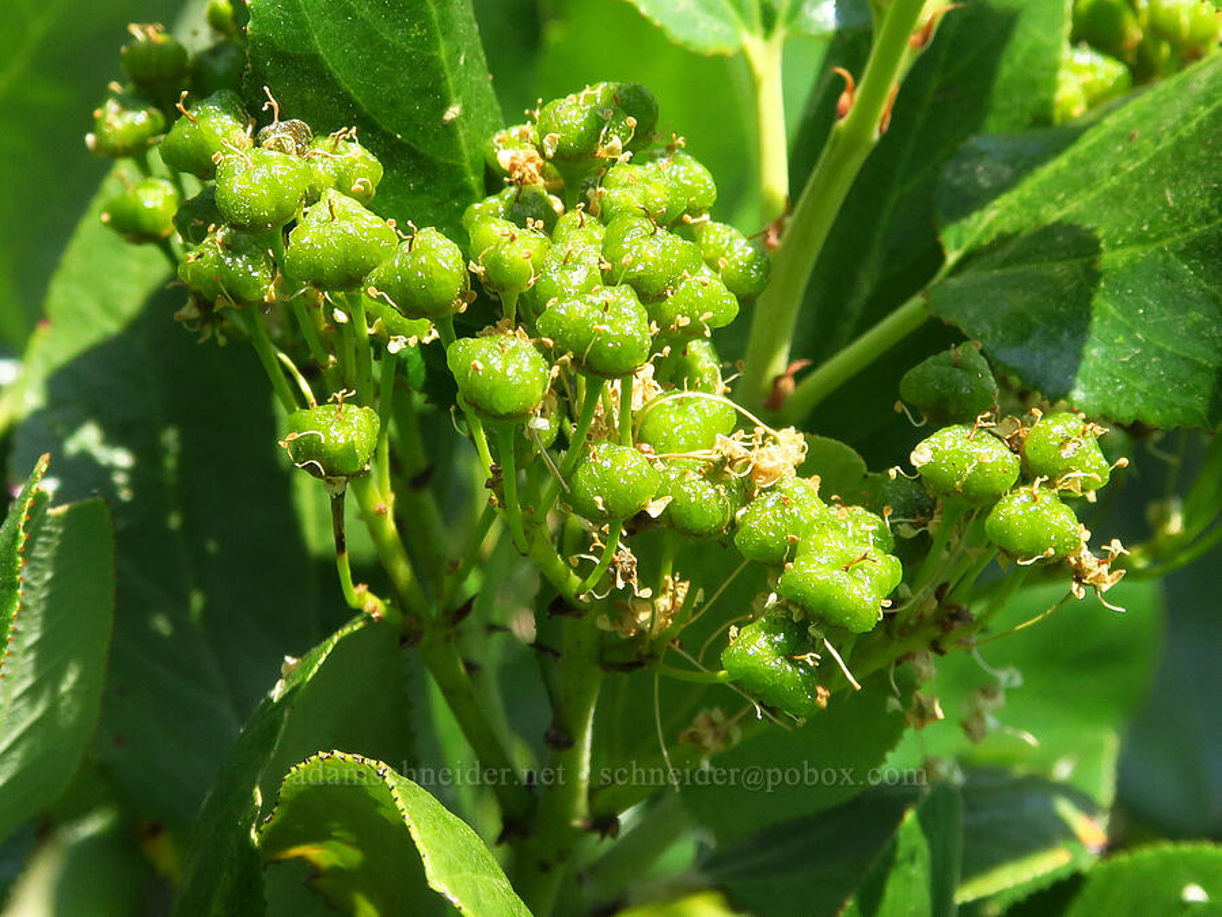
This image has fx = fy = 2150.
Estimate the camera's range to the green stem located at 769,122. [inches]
I'd say 4.2 inches.
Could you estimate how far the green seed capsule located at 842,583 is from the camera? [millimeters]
It's roughly 84 millimeters from the lens.
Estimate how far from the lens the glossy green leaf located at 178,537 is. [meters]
0.117 meters from the camera.
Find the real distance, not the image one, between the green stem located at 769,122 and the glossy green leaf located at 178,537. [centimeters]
It comes to 3.9 centimeters.
